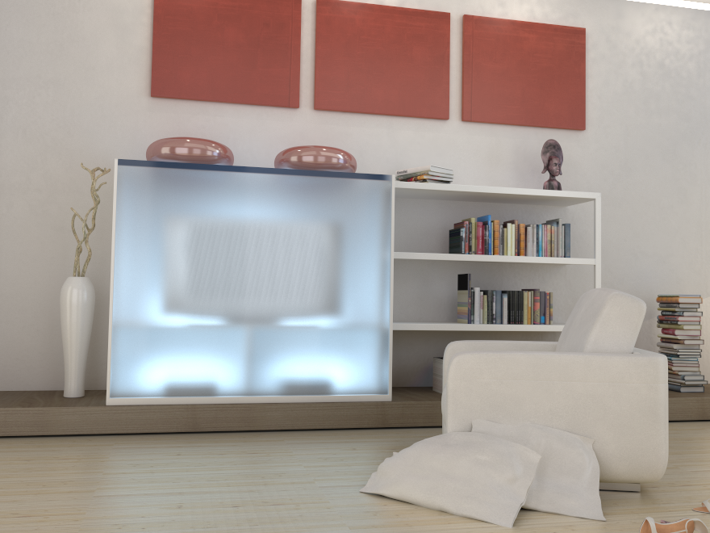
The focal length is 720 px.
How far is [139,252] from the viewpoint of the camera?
406 cm

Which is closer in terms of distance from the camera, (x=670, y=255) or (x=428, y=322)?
(x=428, y=322)

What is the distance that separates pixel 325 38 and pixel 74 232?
7.14 feet

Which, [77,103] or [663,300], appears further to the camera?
[663,300]

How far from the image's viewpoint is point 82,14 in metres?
4.68

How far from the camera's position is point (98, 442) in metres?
3.77

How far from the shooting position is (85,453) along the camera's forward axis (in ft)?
11.5

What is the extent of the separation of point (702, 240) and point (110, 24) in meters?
4.74

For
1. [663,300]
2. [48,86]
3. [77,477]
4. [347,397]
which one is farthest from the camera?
[663,300]

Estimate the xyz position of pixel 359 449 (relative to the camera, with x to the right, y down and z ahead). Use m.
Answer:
(0.02, 0.96, 3.76)

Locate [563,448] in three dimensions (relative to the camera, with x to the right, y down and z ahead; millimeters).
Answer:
(834, 728, 2887)

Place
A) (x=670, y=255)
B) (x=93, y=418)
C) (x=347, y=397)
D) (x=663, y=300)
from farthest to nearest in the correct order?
(x=670, y=255) > (x=663, y=300) > (x=347, y=397) > (x=93, y=418)

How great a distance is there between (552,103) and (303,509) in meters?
3.89

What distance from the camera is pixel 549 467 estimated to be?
2865 millimetres

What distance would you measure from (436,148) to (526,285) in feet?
4.03

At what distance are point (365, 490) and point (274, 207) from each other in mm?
1907

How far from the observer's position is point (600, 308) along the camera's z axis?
314 centimetres

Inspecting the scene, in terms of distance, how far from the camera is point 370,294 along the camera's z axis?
4387 mm

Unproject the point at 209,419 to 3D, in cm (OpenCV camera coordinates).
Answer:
(-84, 88, 409)

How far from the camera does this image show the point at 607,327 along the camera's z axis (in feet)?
10.2

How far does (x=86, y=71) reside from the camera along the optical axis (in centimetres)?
467

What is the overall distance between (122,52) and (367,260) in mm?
2172

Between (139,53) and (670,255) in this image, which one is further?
(670,255)
